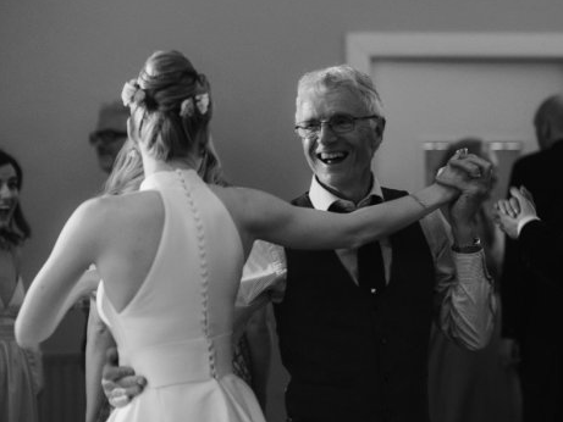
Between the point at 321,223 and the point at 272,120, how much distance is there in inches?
106

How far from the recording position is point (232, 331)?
225 centimetres

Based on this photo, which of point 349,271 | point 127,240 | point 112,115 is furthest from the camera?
point 112,115

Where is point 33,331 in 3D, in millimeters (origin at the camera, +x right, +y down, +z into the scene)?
(-462, 224, 2025)

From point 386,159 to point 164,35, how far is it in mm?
1148

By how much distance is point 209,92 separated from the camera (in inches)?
82.3

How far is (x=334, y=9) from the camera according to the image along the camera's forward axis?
486cm

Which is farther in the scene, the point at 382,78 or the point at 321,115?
the point at 382,78

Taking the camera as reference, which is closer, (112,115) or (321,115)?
(321,115)

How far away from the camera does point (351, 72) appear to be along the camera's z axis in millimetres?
2672

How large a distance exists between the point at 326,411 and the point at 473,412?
2.57 metres

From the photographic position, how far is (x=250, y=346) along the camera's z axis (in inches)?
116

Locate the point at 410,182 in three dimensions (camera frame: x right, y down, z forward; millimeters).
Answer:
(597, -132, 4983)

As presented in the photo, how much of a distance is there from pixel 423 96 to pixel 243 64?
2.81 ft

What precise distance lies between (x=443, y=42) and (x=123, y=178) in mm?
2528

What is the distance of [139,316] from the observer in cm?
199

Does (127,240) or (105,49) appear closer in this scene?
(127,240)

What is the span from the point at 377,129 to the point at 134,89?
2.70ft

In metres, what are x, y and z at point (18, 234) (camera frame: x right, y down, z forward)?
(-1.04, 0.09, 4.32)

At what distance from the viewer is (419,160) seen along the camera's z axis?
497cm

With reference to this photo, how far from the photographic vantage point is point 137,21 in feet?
15.8

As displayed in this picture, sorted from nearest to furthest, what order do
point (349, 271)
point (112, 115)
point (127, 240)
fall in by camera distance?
point (127, 240) < point (349, 271) < point (112, 115)

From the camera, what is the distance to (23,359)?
4.12 m
